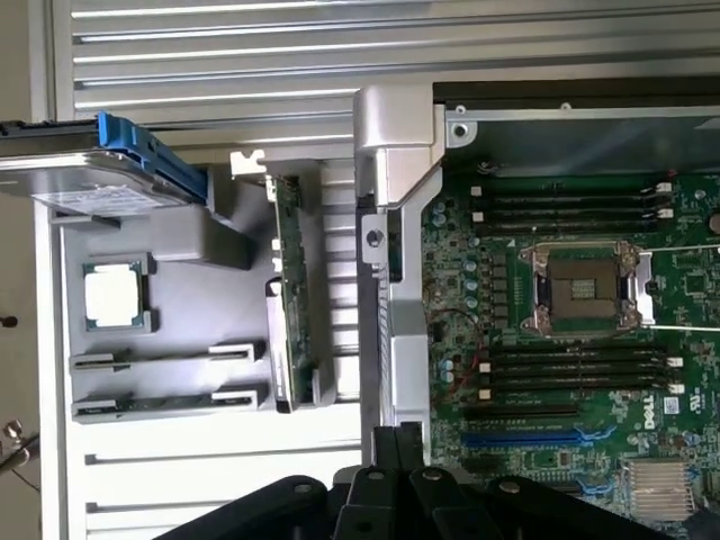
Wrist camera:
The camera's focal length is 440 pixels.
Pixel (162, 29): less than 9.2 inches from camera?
nope

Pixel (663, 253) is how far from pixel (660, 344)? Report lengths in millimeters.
74

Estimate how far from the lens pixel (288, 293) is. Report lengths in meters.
0.293

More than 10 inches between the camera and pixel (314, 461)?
yep

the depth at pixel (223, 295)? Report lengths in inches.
14.5

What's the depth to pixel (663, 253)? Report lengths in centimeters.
35.6

